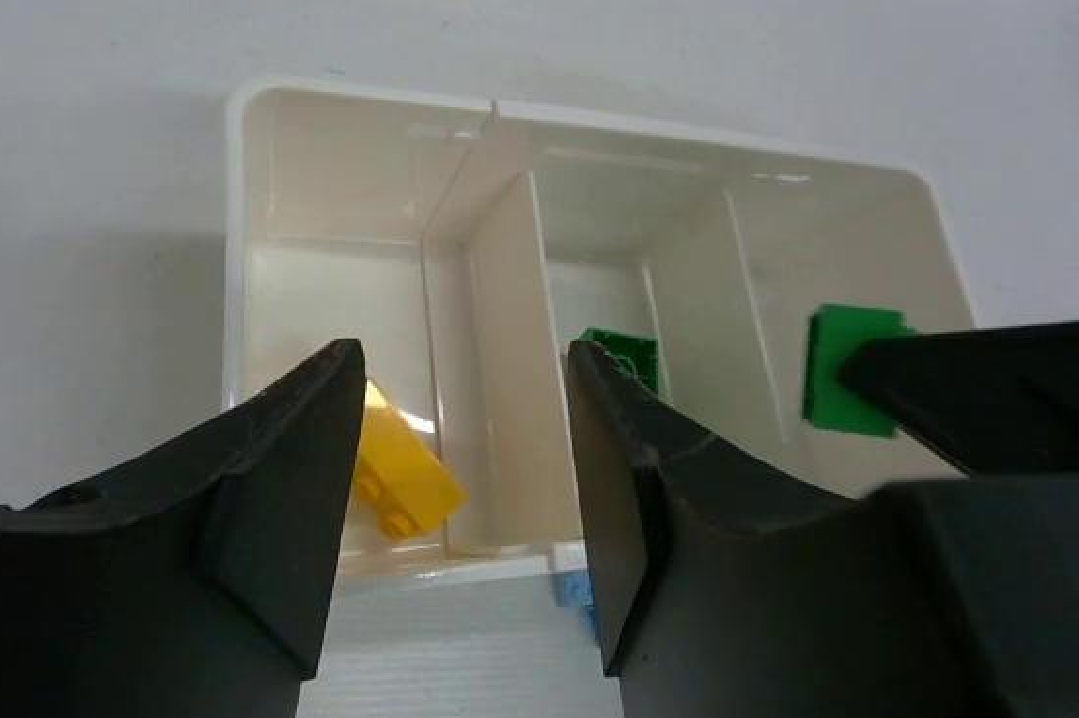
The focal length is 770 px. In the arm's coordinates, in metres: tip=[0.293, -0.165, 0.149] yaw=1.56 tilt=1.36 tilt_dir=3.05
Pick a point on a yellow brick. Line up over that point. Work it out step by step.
Yellow brick: at (395, 475)
Going straight down, the gripper lands at: (341, 486)
Error right in the picture ≈ 0.011 m
Error up in the picture ≈ -0.001 m
Picture right, in the arm's axes = (cos(yaw), sin(yaw)) = (cos(1.56), sin(1.56)) = (0.011, 1.000)
Picture up, in the arm's axes = (-sin(yaw), cos(yaw)) = (-1.000, 0.011)
Move = error right · picture right + error up · picture up = 0.011 · (0.011, 1.000) + (-0.001) · (-1.000, 0.011) = (0.001, 0.011) m
Target = tip + move = (0.293, -0.165) + (0.001, 0.011) = (0.294, -0.154) m
Distance to move = √(0.001² + 0.011²) = 0.011 m
Already lined up (within 0.02 m)? 0.011 < 0.02, so yes
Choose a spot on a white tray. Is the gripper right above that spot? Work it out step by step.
White tray: at (239, 244)
Going straight down, the gripper lands at: (341, 486)
Error right in the picture ≈ -0.047 m
Error up in the picture ≈ 0.041 m
Picture right, in the arm's axes = (cos(yaw), sin(yaw)) = (cos(1.56), sin(1.56)) = (0.011, 1.000)
Picture up, in the arm's axes = (-sin(yaw), cos(yaw)) = (-1.000, 0.011)
Move = error right · picture right + error up · picture up = -0.047 · (0.011, 1.000) + 0.041 · (-1.000, 0.011) = (-0.042, -0.047) m
Target = tip + move = (0.293, -0.165) + (-0.042, -0.047) = (0.251, -0.212) m
Distance to move = √((-0.042)² + (-0.047)²) = 0.063 m
Lined up (within 0.02 m)? 0.063 ≥ 0.02, so no
